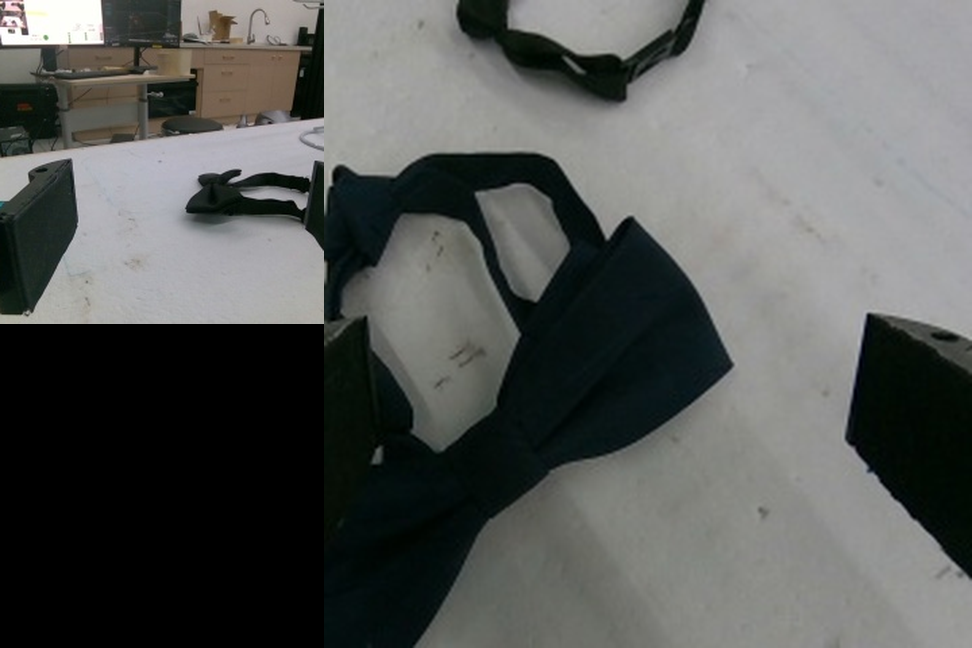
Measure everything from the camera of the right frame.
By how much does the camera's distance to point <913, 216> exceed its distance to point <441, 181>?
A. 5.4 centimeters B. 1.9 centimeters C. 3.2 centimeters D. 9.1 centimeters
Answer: C
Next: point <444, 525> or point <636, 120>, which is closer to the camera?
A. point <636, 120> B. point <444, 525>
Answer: B
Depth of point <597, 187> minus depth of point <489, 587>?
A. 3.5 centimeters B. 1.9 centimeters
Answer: A
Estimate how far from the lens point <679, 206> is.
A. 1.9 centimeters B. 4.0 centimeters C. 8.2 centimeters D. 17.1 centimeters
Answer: D
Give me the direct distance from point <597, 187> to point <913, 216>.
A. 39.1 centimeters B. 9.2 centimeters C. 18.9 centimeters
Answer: B
